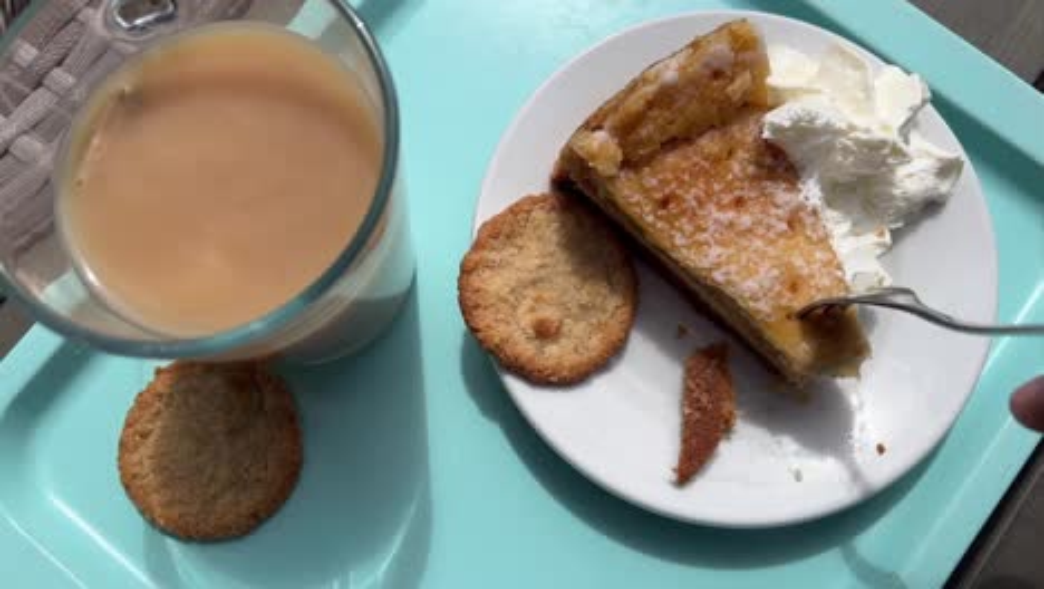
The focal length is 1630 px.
### Camera distance of the whipped cream dollop @ column 857, row 150?
A. 606 mm
B. 384 mm
C. 243 mm
A

### What distance is the white ceramic plate @ column 770, row 422 from the camera at?
A. 602 mm
B. 922 mm
A

### From the camera, how far is the golden cake crust @ column 721, row 204?
A. 1047 mm
B. 609 mm
B

### Check: the spot at pixel column 170, row 172 nearer than 200 mm to camera?
A. Yes
B. No
B

### what is distance of the round oat biscuit @ column 549, row 288 to the camera
A. 615 mm
B. 1299 mm
A

